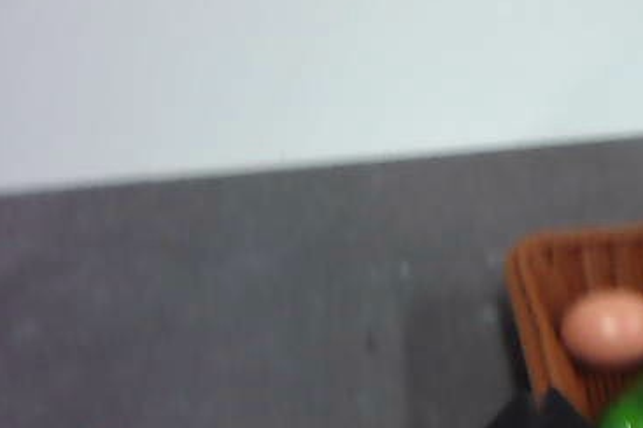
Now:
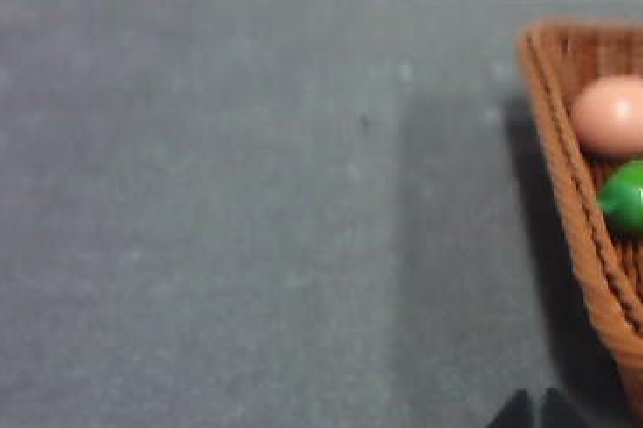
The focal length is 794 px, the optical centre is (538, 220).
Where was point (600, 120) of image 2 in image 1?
[588, 335]
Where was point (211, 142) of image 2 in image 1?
[229, 385]
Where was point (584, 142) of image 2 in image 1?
[575, 357]
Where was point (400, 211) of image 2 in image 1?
out of view
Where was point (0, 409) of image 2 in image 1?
out of view
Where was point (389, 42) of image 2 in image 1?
[387, 236]
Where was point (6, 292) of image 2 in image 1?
out of view
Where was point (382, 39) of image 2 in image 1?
[380, 232]
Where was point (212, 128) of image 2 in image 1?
[229, 367]
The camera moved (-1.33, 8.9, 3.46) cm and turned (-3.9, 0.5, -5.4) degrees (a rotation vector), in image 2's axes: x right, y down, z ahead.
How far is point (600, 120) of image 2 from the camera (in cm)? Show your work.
In image 1: (588, 335)
Lens distortion: small
Without the rotation = (588, 335) rotated by (3.9, -0.5, 5.4) degrees = (572, 284)
Disparity in y = 284 - 120 = 164 px
Pixels from centre = 284 - 220 = 64 px
Depth = (focal length * move down - pixels from centre * move ahead) / disparity = (794 * 8.9 - 64 * 3.46) / 164 = (7066.6 - 221.44) / 164 = 6845.16 / 164 = 41.7 cm
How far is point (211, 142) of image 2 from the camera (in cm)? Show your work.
In image 1: (229, 385)
Lens distortion: small
Without the rotation = (229, 385) rotated by (3.9, -0.5, 5.4) degrees = (213, 300)
Disparity in y = 300 - 142 = 158 px
Pixels from centre = 300 - 220 = 80 px
Depth = (focal length * move down - pixels from centre * move ahead) / disparity = (794 * 8.9 - 80 * 3.46) / 158 = (7066.6 - 276.8) / 158 = 6789.8 / 158 = 43.0 cm
